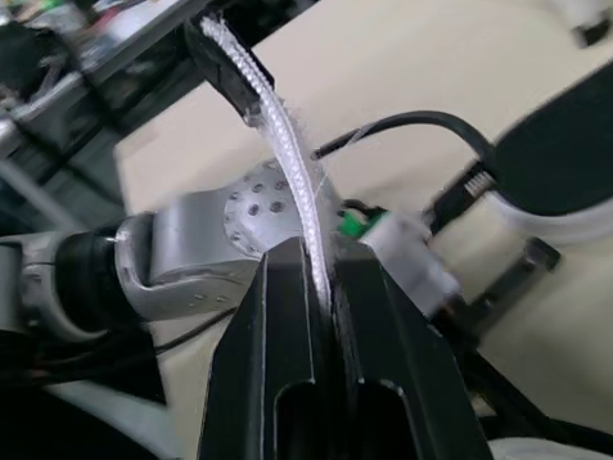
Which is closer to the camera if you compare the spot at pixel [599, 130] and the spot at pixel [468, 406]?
The spot at pixel [468, 406]
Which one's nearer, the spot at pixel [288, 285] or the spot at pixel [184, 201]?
The spot at pixel [288, 285]
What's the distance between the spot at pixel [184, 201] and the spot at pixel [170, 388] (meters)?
Roughly 0.130 meters
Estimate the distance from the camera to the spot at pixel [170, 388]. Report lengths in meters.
Roughly 0.315 meters
